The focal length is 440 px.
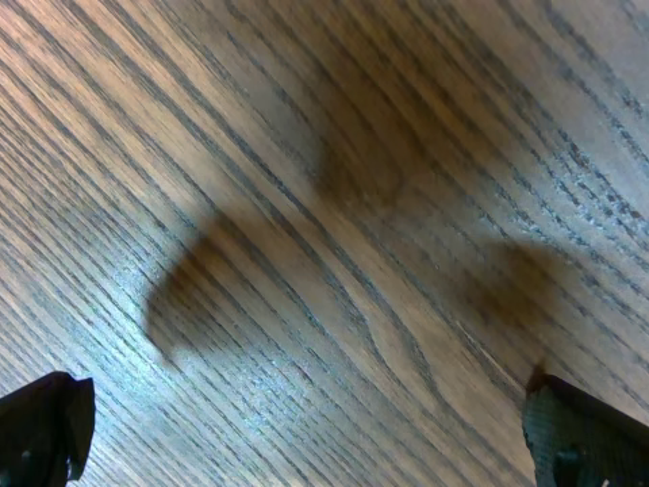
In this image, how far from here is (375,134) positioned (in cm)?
8.7

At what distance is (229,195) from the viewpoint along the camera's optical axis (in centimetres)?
9.4

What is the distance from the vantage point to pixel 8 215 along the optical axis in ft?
0.34

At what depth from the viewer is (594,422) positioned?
75 millimetres

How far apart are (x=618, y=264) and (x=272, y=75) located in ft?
0.25

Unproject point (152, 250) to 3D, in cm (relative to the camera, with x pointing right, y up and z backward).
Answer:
(-4.0, -0.2, -10.0)

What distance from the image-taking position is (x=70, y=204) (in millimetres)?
99

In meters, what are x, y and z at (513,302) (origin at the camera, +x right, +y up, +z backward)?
(0.039, -0.012, -0.094)

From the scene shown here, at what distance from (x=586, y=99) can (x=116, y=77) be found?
91 mm

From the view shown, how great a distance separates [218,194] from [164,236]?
17 mm

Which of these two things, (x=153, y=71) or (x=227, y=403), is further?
(x=227, y=403)

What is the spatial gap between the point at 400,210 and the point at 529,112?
0.03 m

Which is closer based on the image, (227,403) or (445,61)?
(445,61)

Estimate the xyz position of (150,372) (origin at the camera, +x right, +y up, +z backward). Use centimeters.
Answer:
(-4.5, -3.4, -11.1)

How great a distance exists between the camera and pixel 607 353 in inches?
3.74

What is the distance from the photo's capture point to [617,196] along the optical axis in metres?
0.09

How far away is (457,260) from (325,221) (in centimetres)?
2.9

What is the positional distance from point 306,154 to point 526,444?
8.2cm

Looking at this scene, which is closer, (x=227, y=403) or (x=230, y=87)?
(x=230, y=87)

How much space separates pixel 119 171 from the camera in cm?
9.6

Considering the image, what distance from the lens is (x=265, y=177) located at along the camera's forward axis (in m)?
0.09
